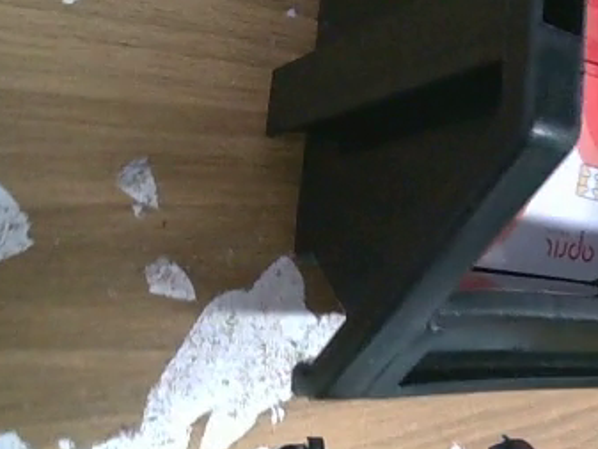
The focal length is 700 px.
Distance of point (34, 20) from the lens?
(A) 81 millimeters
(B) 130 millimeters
(B) 130 millimeters
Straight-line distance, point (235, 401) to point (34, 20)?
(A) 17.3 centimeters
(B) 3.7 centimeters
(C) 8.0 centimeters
(C) 8.0 centimeters
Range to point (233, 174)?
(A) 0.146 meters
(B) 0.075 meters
(A) 0.146 meters
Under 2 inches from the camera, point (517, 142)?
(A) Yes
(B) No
(B) No
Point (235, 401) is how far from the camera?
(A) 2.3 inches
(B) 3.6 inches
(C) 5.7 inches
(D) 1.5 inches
(C) 5.7 inches
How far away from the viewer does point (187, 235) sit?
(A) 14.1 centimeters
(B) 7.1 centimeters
(A) 14.1 centimeters
